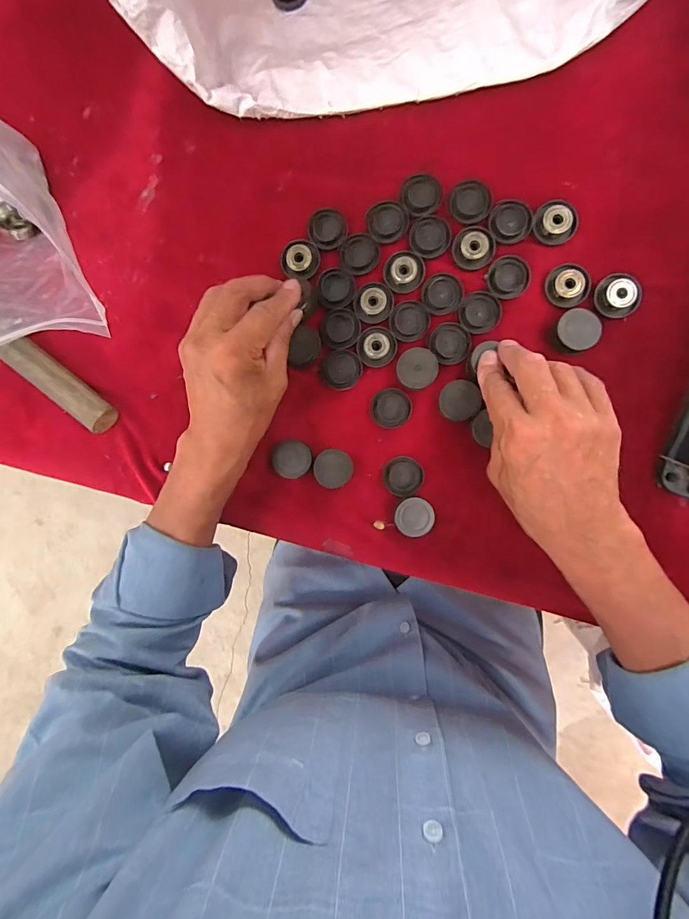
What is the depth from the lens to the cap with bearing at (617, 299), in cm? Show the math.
Edges: (593, 296), (641, 296)
True size across the line of sight ≈ 3.8 cm
Size in pixels = 641 − 593 = 48 px
Focal length ≈ 410 px
Depth = focal length × true size ÷ size in pixels = 410 × 3.8 ÷ 48 = 32.5 cm
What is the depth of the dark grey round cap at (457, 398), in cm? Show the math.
Edges: (438, 401), (481, 401)
True size across the line of sight ≈ 3.6 cm
Size in pixels = 481 − 438 = 43 px
Depth = focal length × true size ÷ size in pixels = 410 × 3.6 ÷ 43 = 34.3 cm
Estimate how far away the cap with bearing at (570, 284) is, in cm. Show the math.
Edges: (544, 287), (589, 287)
True size across the line of sight ≈ 3.6 cm
Size in pixels = 589 − 544 = 45 px
Depth = focal length × true size ÷ size in pixels = 410 × 3.6 ÷ 45 = 32.8 cm
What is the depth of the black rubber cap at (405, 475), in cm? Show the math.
Edges: (402, 456), (402, 498)
True size across the line of sight ≈ 3.5 cm
Size in pixels = 498 − 456 = 42 px
Depth = focal length × true size ÷ size in pixels = 410 × 3.5 ÷ 42 = 34.2 cm
